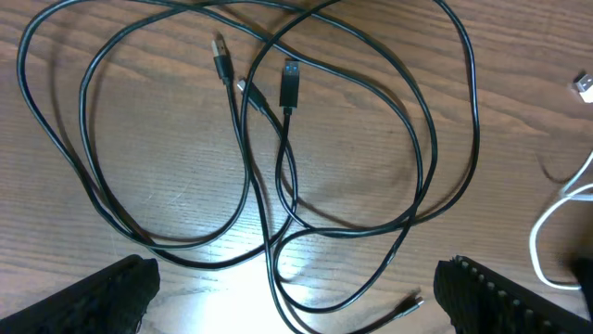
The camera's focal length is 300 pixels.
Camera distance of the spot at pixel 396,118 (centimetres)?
around 27.4 cm

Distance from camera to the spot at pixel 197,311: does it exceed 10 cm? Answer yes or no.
yes

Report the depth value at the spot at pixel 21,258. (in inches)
around 10.3 in

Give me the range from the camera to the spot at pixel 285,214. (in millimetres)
around 280 mm

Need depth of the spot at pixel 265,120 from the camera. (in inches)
around 10.3 in

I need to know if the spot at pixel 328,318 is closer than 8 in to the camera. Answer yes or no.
no

